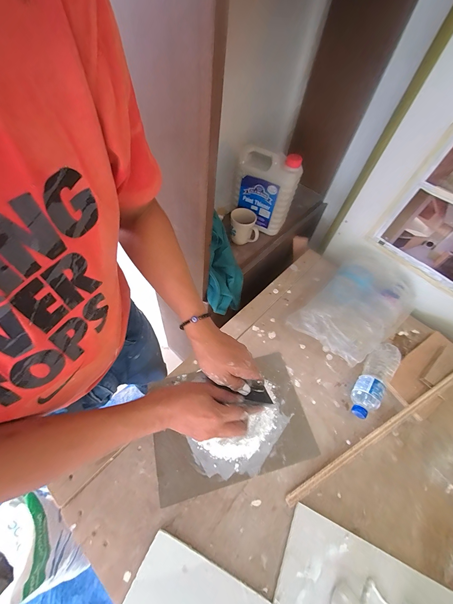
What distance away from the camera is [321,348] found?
684 mm

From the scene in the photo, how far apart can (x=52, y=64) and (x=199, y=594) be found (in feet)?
2.214

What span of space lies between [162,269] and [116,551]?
49.0 centimetres

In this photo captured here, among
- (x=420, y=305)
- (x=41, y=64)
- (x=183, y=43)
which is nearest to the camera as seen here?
(x=41, y=64)

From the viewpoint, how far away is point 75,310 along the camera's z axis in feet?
0.928

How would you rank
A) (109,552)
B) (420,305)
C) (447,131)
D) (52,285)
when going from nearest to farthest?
1. (52,285)
2. (109,552)
3. (447,131)
4. (420,305)

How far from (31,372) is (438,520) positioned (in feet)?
2.467

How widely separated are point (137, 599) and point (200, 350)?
0.402m

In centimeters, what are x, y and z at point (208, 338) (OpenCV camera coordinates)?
(-2.8, 5.7, 39.9)

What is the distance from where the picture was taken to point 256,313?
72.4cm

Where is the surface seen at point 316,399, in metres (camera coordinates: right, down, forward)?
(0.215, 0.234, 0.607)

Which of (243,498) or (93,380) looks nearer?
(93,380)

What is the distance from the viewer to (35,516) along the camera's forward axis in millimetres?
666

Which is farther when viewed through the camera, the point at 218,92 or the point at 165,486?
the point at 165,486

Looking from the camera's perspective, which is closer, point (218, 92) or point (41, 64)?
point (41, 64)

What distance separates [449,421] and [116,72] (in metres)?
0.887

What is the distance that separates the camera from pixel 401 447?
565 millimetres

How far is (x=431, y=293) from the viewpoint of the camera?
736 millimetres

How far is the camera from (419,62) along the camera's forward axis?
0.717 metres

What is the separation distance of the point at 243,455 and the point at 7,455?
40.5 centimetres

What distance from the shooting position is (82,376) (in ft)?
1.136

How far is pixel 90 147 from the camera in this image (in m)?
0.216

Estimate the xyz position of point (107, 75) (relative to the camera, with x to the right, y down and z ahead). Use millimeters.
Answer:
(-94, -179, 200)
